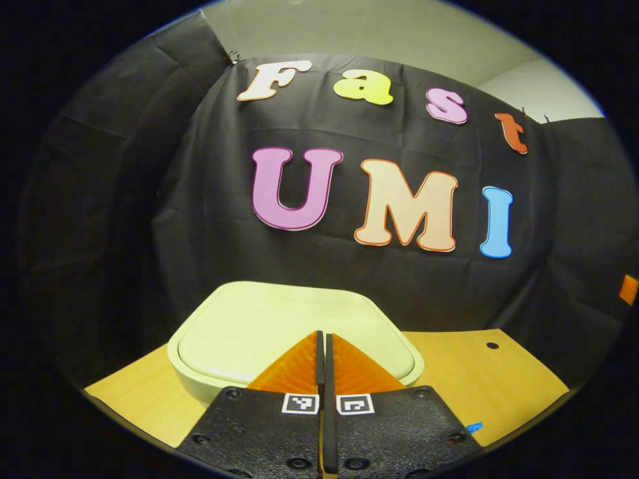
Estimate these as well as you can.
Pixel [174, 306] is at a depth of 0.688 metres.
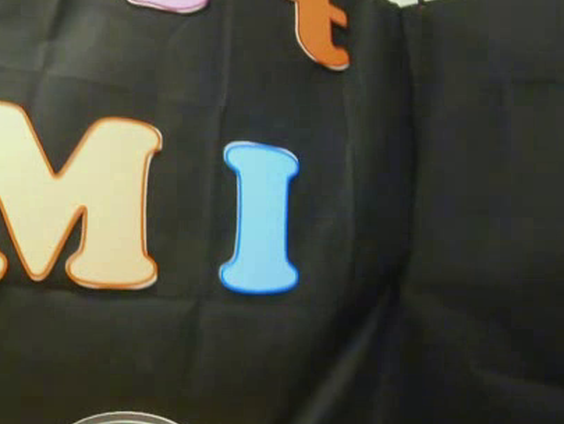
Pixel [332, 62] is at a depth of 0.936 metres.
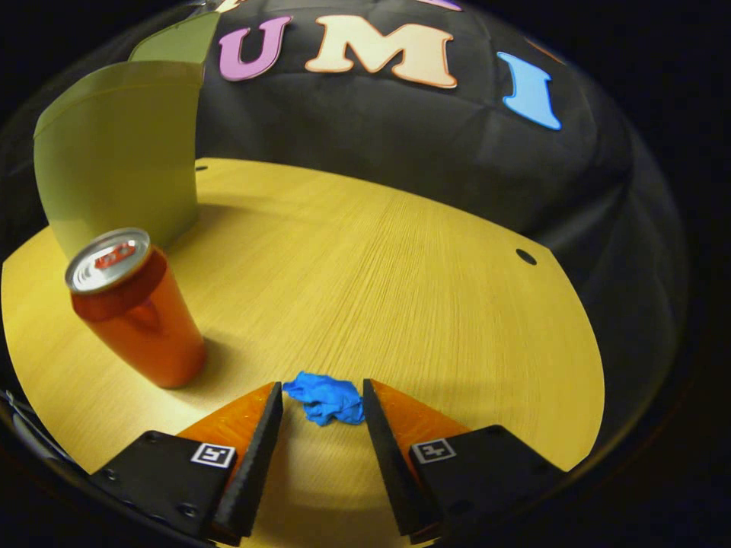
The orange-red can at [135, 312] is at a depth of 0.074 metres.
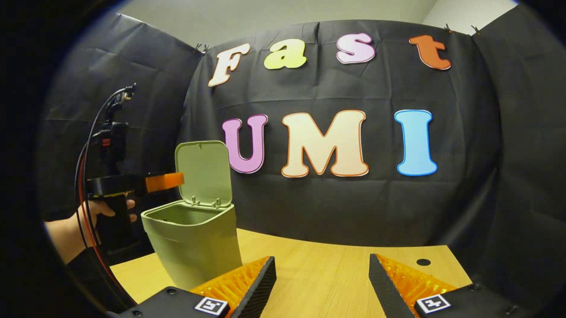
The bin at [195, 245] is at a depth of 0.336 metres.
